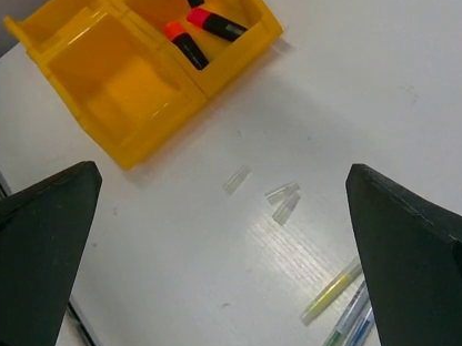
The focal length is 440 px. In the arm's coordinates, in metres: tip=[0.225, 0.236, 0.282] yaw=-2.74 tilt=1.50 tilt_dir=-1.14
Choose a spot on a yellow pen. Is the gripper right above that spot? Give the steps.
Yellow pen: pixel (342, 281)
Spot straight below the gripper: (331, 322)
Gap right in the picture ≈ 0.013 m
Gap up in the picture ≈ 0.031 m
Picture right, in the arm's axes = (cos(yaw), sin(yaw)) = (cos(-2.74), sin(-2.74)) = (-0.920, -0.391)
Picture up, in the arm's axes = (-sin(yaw), cos(yaw)) = (0.391, -0.920)
Move = gap right · picture right + gap up · picture up = 0.013 · (-0.920, -0.391) + 0.031 · (0.391, -0.920) = (0.000, -0.034) m
New position = tip + move = (0.225, 0.236) + (0.000, -0.034) = (0.225, 0.202) m
Distance to move = √(0.000² + (-0.034)²) = 0.034 m
Lined up (within 0.02 m)? 0.034 ≥ 0.02, so no
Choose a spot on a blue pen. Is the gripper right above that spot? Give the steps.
Blue pen: pixel (354, 343)
Spot straight below the gripper: (331, 322)
Gap right in the picture ≈ 0.017 m
Gap up in the picture ≈ -0.017 m
Picture right, in the arm's axes = (cos(yaw), sin(yaw)) = (cos(-2.74), sin(-2.74)) = (-0.920, -0.391)
Picture up, in the arm's axes = (-sin(yaw), cos(yaw)) = (0.391, -0.920)
Move = gap right · picture right + gap up · picture up = 0.017 · (-0.920, -0.391) + (-0.017) · (0.391, -0.920) = (-0.022, 0.009) m
New position = tip + move = (0.225, 0.236) + (-0.022, 0.009) = (0.203, 0.245) m
Distance to move = √((-0.022)² + 0.009²) = 0.024 m
Lined up (within 0.02 m)? 0.024 ≥ 0.02, so no
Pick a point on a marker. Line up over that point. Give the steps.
Marker: pixel (213, 23)
Spot straight below the gripper: (331, 322)
Gap right in the picture ≈ -0.104 m
Gap up in the picture ≈ 0.354 m
Picture right, in the arm's axes = (cos(yaw), sin(yaw)) = (cos(-2.74), sin(-2.74)) = (-0.920, -0.391)
Picture up, in the arm's axes = (-sin(yaw), cos(yaw)) = (0.391, -0.920)
Move = gap right · picture right + gap up · picture up = -0.104 · (-0.920, -0.391) + 0.354 · (0.391, -0.920) = (0.234, -0.285) m
New position = tip + move = (0.225, 0.236) + (0.234, -0.285) = (0.459, -0.049) m
Distance to move = √(0.234² + (-0.285)²) = 0.369 m
Already lined up (within 0.02 m)? 0.369 ≥ 0.02, so no
